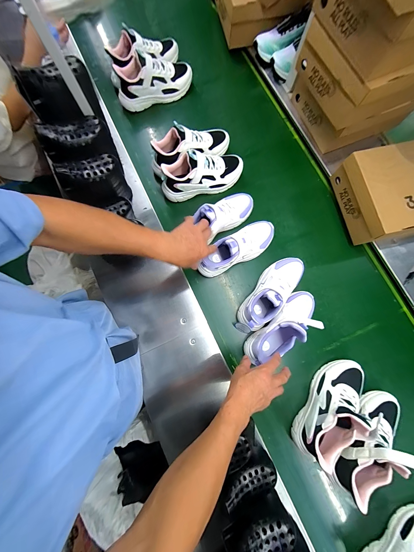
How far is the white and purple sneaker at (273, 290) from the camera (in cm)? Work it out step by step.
Opposite edges: (295, 257), (244, 333)
True span parallel to the image plane ≈ 25.3 cm
Span in the image = √((295 - 244)² + (333 - 257)²) = 92 px
Focal length ≈ 210 px
Distance from the camera = focal length × true span / span in the image = 210 × 25.3 / 92 = 57.8 cm
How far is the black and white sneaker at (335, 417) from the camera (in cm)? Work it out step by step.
Opposite edges: (363, 370), (295, 444)
True span parallel to the image plane ≈ 25.2 cm
Span in the image = √((363 - 295)² + (444 - 370)²) = 100 px
Distance from the camera = focal length × true span / span in the image = 210 × 25.2 / 100 = 52.9 cm
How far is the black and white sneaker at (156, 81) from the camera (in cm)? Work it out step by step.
Opposite edges: (111, 78), (192, 78)
True span parallel to the image plane ≈ 27.2 cm
Span in the image = 192 - 111 = 81 px
Distance from the camera = focal length × true span / span in the image = 210 × 27.2 / 81 = 70.5 cm
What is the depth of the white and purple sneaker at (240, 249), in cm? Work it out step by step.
Opposite edges: (197, 269), (274, 229)
True span parallel to the image plane ≈ 24.4 cm
Span in the image = √((274 - 197)² + (269 - 229)²) = 87 px
Distance from the camera = focal length × true span / span in the image = 210 × 24.4 / 87 = 58.9 cm
